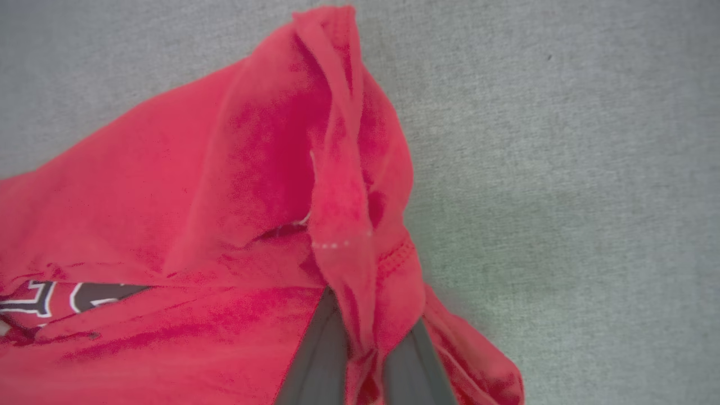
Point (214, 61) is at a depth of 15.5 cm.
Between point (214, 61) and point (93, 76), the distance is 8.6 cm.
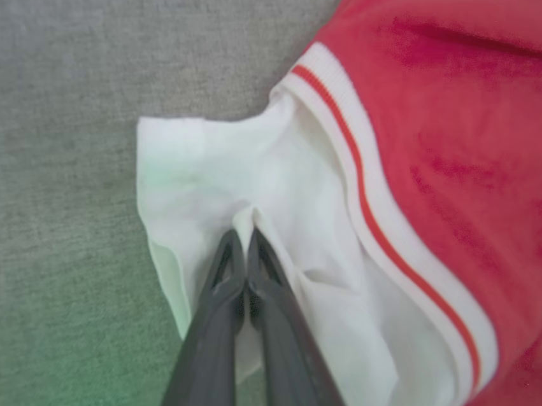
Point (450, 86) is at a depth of 11.7 cm.
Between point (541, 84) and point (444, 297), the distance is 9.5 cm.
